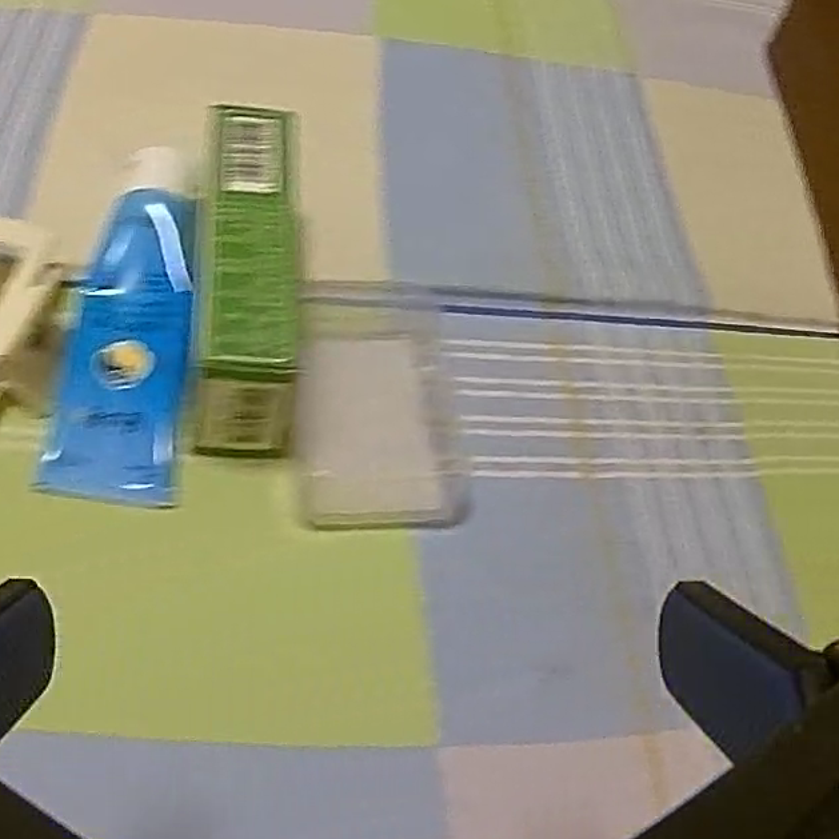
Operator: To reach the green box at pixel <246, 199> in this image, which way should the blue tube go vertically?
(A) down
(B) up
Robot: B
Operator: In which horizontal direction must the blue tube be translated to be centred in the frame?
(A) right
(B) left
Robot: A
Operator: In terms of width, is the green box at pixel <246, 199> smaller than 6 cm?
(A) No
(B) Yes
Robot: B
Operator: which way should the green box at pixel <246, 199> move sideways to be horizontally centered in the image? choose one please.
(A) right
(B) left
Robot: A
